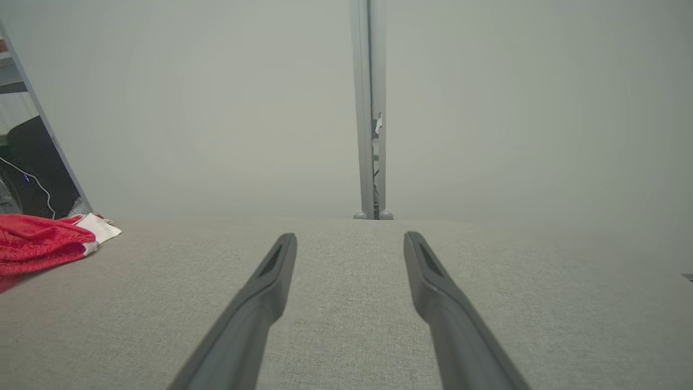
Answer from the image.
Where along the depth axis is the spot at (53, 374), counting from the camera?
Around 219 mm.

Is the spot at (234, 184) out past 2000 mm from the camera? True or false?
false

Need the farther of the spot at (294, 371) and the spot at (47, 102) from the camera.
It would be the spot at (47, 102).

